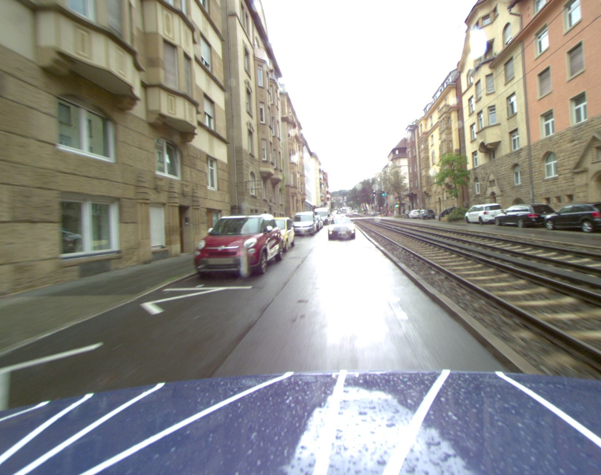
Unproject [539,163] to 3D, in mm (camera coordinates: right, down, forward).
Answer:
(19434, -5922, 21783)

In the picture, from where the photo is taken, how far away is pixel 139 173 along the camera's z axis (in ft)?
36.5

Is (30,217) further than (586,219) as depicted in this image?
No

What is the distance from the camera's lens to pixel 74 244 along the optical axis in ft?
31.7

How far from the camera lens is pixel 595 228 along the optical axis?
12.3m

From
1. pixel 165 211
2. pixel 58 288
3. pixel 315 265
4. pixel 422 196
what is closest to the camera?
pixel 58 288

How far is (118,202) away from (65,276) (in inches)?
104

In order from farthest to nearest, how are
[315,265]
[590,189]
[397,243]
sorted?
[590,189] → [397,243] → [315,265]

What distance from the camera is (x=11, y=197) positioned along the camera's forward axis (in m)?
7.22

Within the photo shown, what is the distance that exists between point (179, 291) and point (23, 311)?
2538 millimetres

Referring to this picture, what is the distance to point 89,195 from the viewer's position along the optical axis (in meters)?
9.13

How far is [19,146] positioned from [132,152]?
366 centimetres

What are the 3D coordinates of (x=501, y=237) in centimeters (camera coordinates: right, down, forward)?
(974, 1, 1342)

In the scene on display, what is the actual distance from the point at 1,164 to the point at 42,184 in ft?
2.92

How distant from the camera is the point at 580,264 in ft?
24.3

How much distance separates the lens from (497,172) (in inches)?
1113

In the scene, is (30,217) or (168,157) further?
(168,157)

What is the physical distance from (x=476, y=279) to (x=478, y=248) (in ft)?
16.5

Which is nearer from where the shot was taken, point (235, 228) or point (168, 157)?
point (235, 228)

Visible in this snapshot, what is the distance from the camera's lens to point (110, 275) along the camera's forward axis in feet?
32.1

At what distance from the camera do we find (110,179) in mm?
9828

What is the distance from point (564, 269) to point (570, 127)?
18.9 m

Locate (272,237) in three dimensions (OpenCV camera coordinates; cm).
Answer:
(-79, -2, 983)
